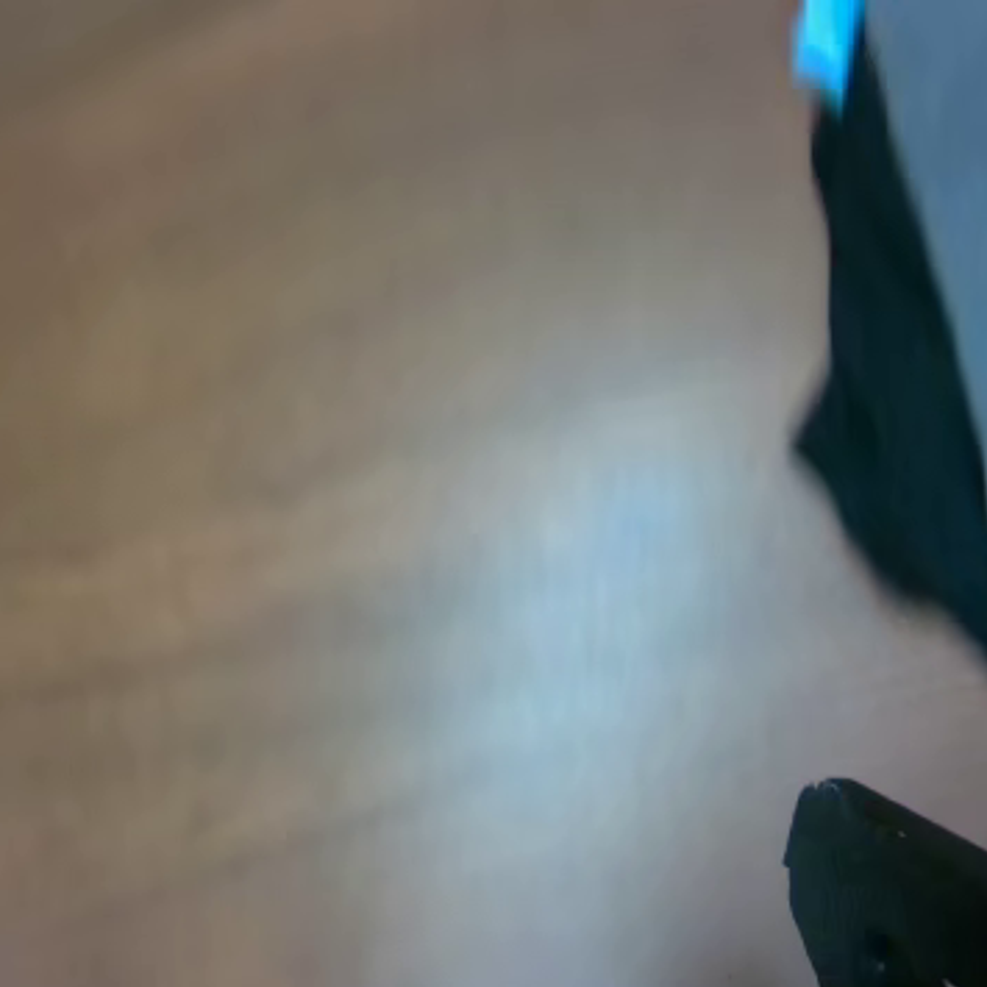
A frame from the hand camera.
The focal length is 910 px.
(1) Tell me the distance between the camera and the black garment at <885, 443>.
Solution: Close to 419 millimetres.
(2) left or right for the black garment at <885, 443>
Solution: Right, judging by the image.
